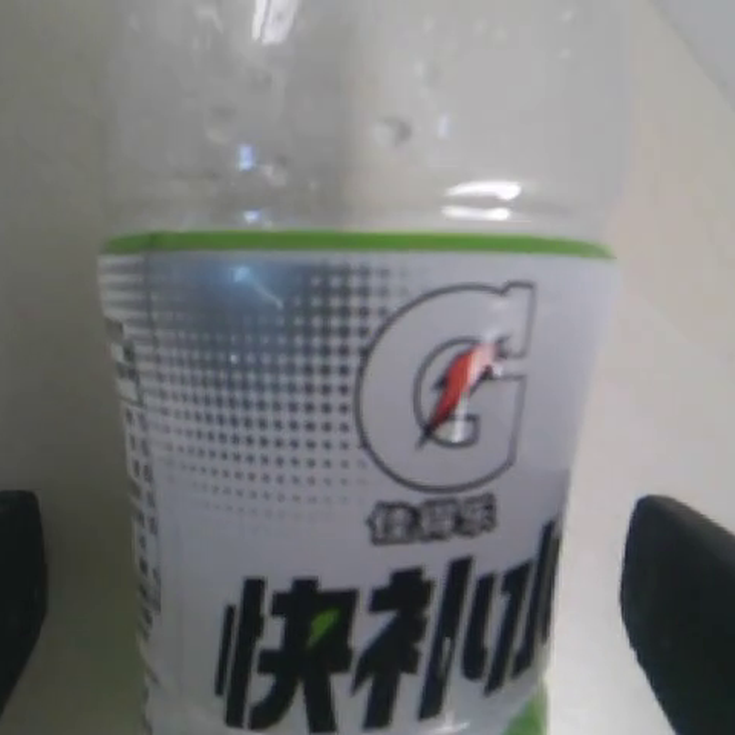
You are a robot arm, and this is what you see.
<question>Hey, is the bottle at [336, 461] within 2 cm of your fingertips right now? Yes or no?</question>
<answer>no</answer>
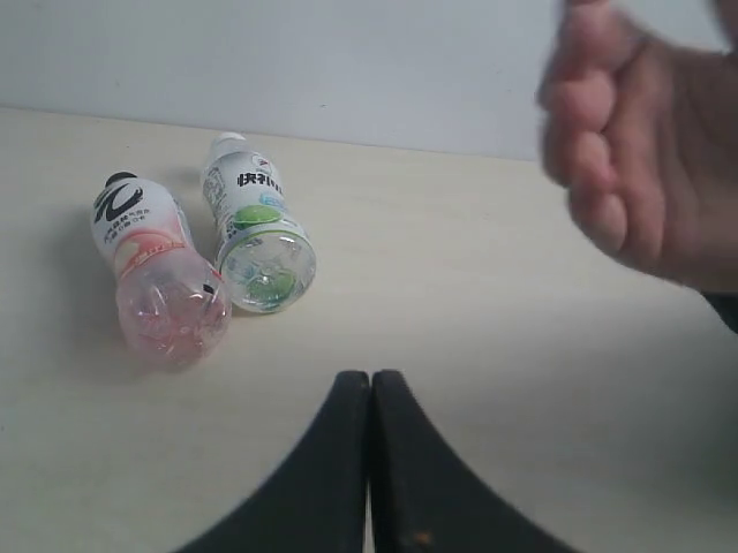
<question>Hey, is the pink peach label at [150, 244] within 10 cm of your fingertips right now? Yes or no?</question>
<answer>no</answer>
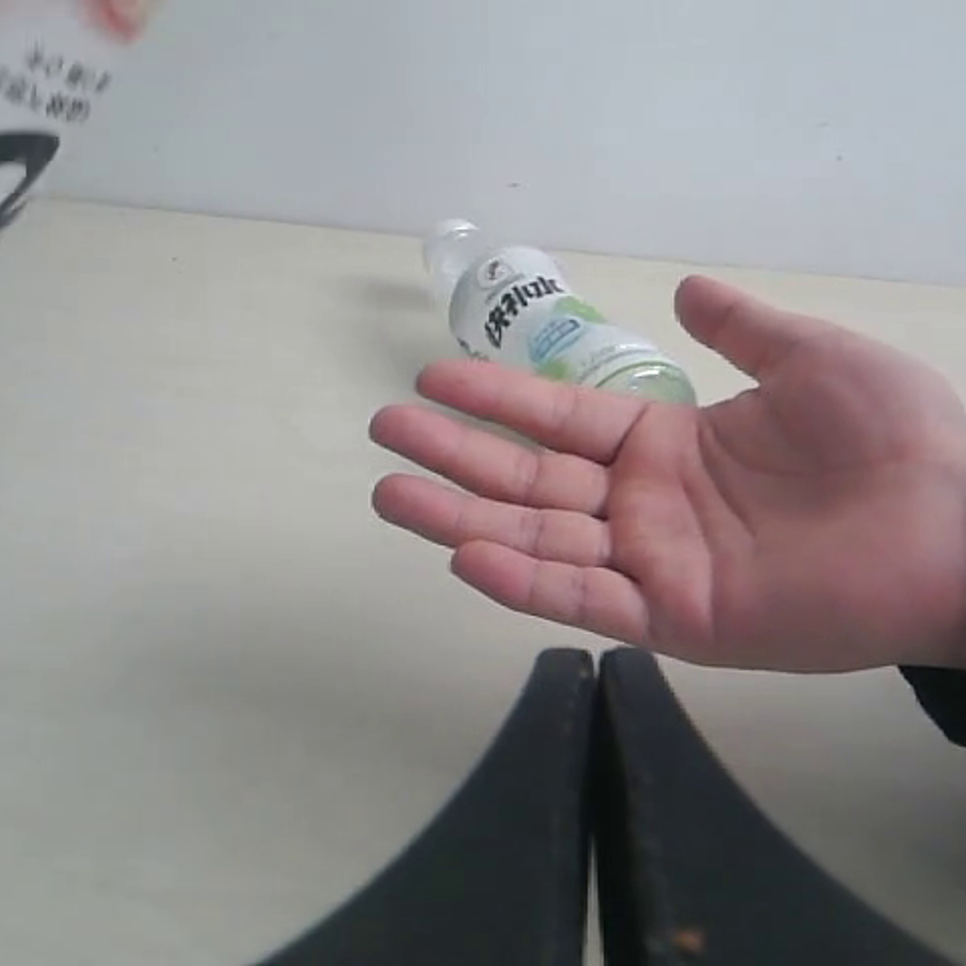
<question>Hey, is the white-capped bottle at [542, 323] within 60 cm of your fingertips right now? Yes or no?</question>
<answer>yes</answer>
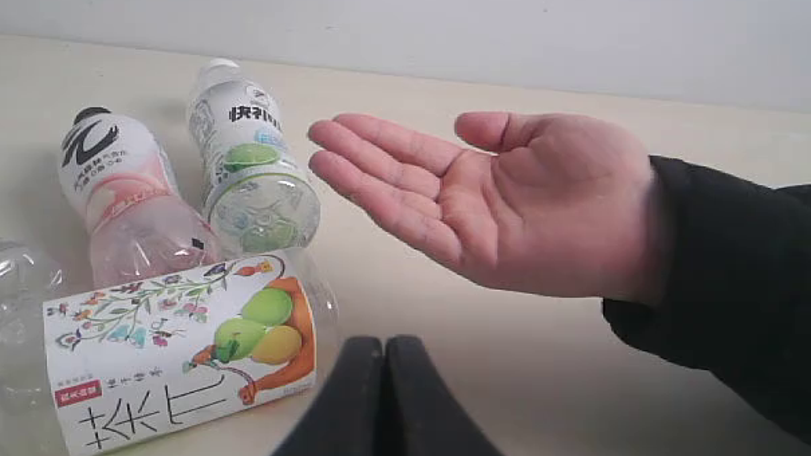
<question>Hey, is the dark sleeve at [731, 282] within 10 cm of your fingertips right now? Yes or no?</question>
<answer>no</answer>
